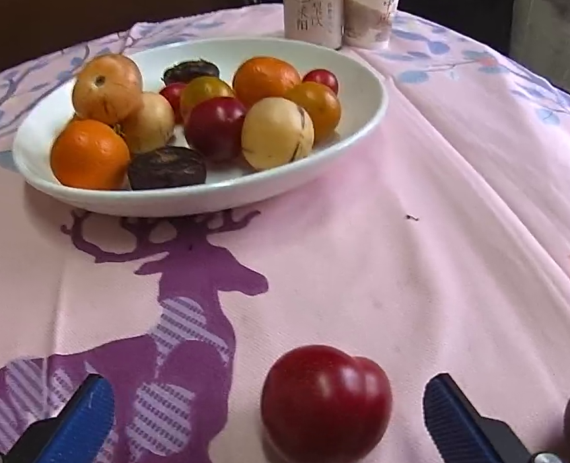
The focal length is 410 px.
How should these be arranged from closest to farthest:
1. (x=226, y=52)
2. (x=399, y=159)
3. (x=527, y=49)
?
(x=399, y=159) → (x=226, y=52) → (x=527, y=49)

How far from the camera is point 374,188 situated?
231 millimetres

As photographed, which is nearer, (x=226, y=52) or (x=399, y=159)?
(x=399, y=159)

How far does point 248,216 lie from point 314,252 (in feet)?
0.14

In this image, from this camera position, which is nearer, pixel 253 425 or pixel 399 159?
pixel 253 425

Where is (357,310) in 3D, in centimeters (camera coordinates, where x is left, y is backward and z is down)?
(-3.1, -16.8, 3.3)

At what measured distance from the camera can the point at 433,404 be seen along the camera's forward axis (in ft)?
0.33

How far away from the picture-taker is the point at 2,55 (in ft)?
2.79

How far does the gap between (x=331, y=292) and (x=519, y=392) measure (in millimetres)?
93

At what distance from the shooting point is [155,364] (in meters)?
0.15

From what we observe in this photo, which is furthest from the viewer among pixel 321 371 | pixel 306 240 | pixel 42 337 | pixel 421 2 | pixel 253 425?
pixel 421 2

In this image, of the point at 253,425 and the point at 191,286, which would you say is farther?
the point at 191,286

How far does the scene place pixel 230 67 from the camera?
348 mm

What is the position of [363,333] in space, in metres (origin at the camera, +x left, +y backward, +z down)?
(-0.032, -0.159, 0.041)

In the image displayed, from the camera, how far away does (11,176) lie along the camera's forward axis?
249mm

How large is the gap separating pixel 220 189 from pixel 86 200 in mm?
64

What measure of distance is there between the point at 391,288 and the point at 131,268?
121mm

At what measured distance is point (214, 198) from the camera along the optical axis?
7.04 inches

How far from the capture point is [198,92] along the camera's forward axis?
24.6 cm

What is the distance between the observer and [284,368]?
0.12m

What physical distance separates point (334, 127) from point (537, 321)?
15.6 centimetres

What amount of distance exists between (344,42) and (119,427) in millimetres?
449

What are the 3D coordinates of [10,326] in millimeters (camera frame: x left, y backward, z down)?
(131, -158, 43)
